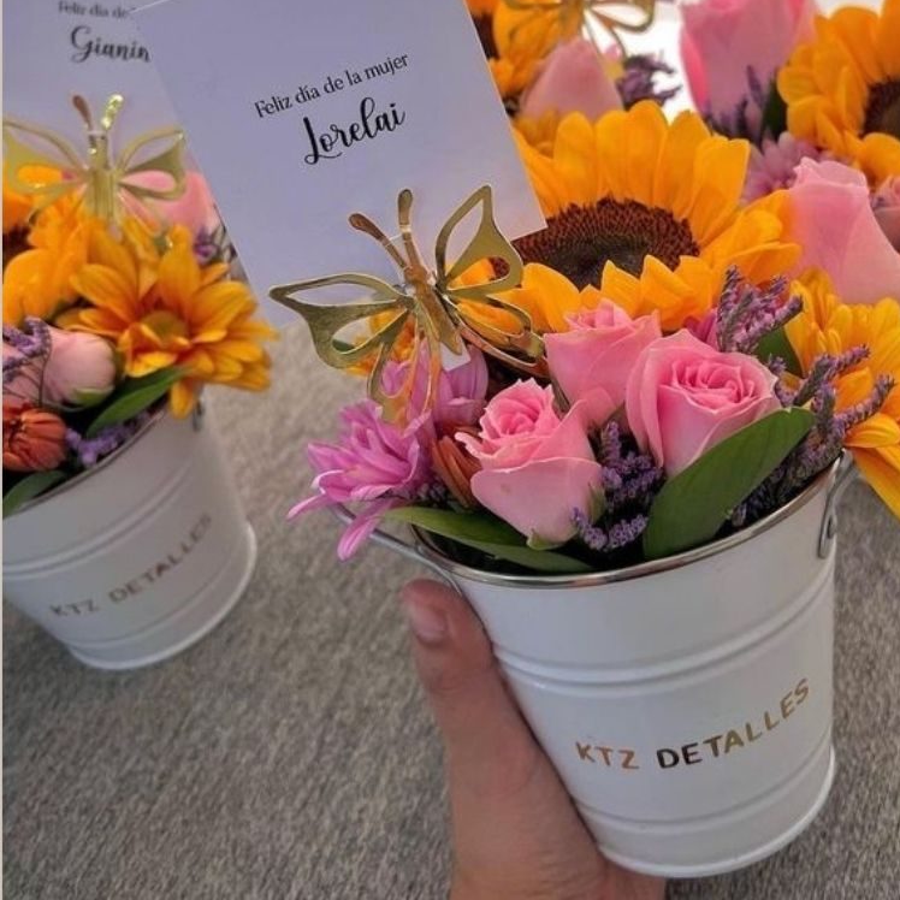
Euclidean distance the purple statice sprig at (621, 493) to the white metal bucket at (680, 687) (centimetres): 7.5
camera-to-purple statice sprig at (621, 493) distance (centimetres): 48.4
the gold metal butterfly stake at (424, 306) camera depth (centimetres): 49.3
